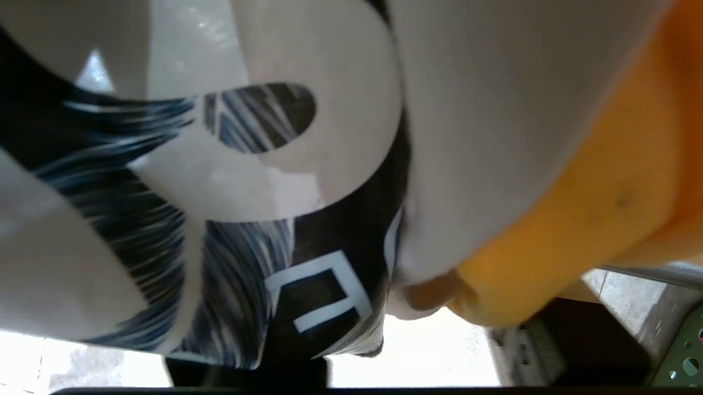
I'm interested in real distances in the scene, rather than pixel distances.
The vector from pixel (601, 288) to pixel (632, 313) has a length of 47 mm.
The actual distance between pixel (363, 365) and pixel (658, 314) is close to 353 mm.
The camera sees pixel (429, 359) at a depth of 436 mm.
